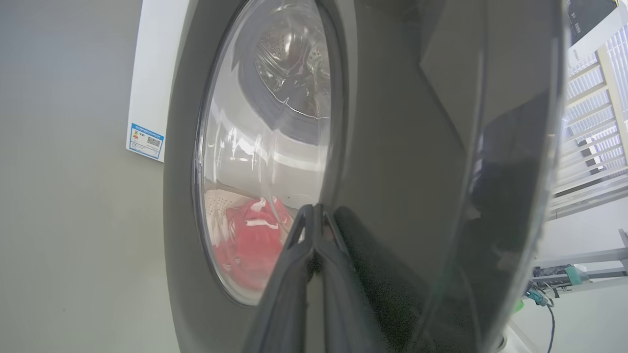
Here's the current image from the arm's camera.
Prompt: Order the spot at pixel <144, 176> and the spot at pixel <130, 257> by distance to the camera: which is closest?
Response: The spot at pixel <130, 257>

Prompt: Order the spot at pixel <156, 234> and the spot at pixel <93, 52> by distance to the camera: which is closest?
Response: The spot at pixel <156, 234>

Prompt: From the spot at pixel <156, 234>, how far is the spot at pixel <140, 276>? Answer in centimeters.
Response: Approximately 9.8 centimetres

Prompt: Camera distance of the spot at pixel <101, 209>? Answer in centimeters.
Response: Approximately 54.4 centimetres

